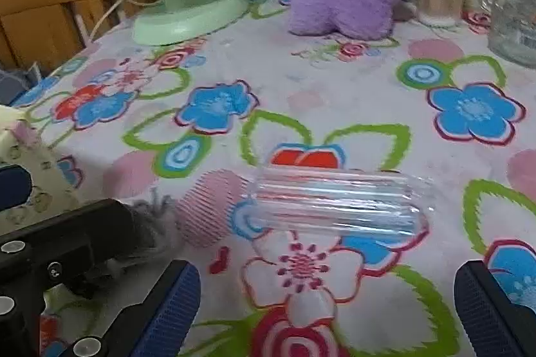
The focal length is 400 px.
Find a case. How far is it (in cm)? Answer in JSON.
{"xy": [338, 207], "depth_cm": 21.9}
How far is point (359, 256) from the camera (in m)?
0.215
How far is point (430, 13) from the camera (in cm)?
42.5
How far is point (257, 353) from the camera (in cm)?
17.6
